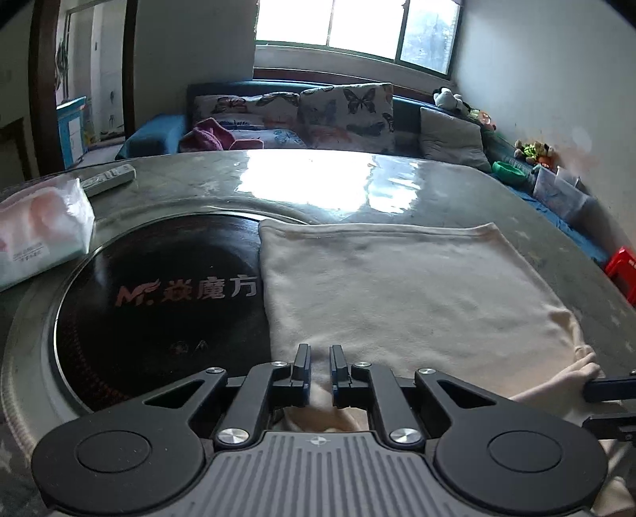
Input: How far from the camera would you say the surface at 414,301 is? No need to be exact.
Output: 22 cm
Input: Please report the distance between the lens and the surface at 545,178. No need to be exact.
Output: 147 cm
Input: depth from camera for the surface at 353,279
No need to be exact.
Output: 23 cm
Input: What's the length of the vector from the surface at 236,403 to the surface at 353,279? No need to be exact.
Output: 17 cm
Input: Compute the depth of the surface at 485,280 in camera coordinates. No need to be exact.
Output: 25 cm
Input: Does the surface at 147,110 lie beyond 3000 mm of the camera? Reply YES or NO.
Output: NO
